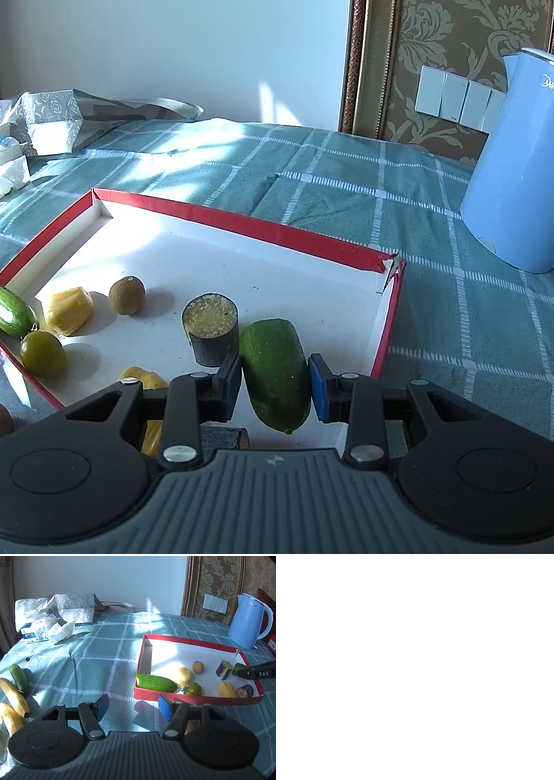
(1) Depth of the box @ 189,641 from the viewer in inches? A rough figure will do.
Solution: Approximately 13 inches
(2) Depth of the patterned bag @ 74,607 from the viewer in inches? A rough figure will do.
Solution: Approximately 17 inches
(3) Depth of the spot at 51,585 from the viewer in inches? A rough figure will do.
Solution: Approximately 24 inches
(4) Depth of the spot at 197,671 from the viewer in inches? A rough figure will do.
Solution: Approximately 10 inches
(5) Depth of the spot at 55,573 from the viewer in inches? A rough figure will do.
Solution: Approximately 22 inches
